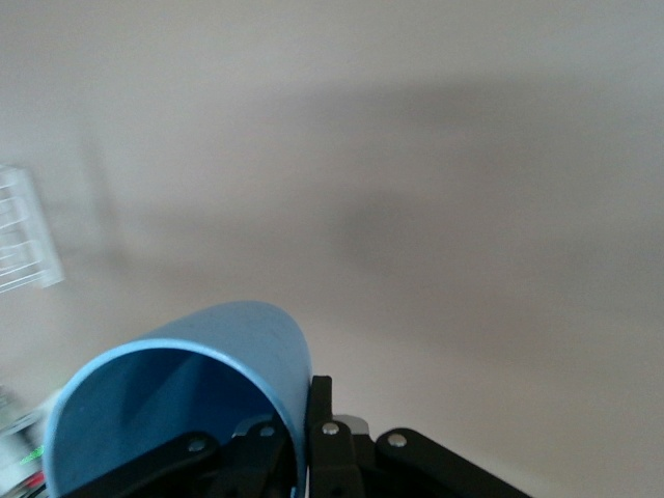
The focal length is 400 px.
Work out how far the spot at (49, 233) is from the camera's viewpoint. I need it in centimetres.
71.1 cm

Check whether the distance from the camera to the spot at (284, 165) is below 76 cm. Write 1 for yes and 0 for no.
1

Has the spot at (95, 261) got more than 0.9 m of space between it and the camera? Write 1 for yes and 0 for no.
0

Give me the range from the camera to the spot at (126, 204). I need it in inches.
22.5 in

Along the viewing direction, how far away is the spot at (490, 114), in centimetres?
31.0 cm

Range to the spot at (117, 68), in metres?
0.479 m

